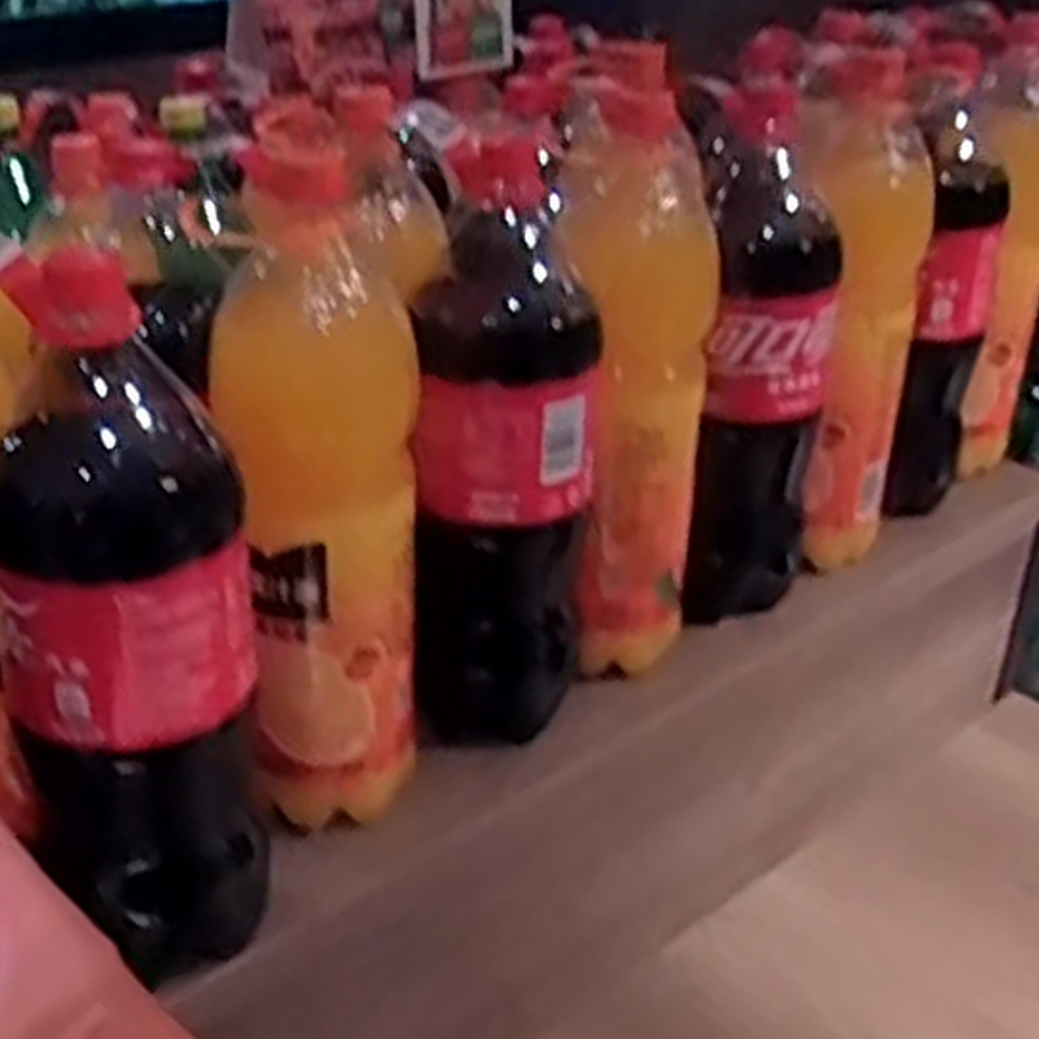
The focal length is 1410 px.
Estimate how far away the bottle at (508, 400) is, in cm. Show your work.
Edges: (504, 132), (504, 745)
Physical size: about 33.3 cm
Size in pixels = 745 - 132 = 613 px
Distance = focal length * physical size / size in pixels = 1410 * 33.3 / 613 = 76.6 cm
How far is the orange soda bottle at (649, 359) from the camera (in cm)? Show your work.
Edges: (629, 41), (657, 661)
Physical size: about 35.8 cm
Size in pixels = sqrt((657 - 629)^2 + (661 - 41)^2) = 621 px
Distance = focal length * physical size / size in pixels = 1410 * 35.8 / 621 = 81.3 cm
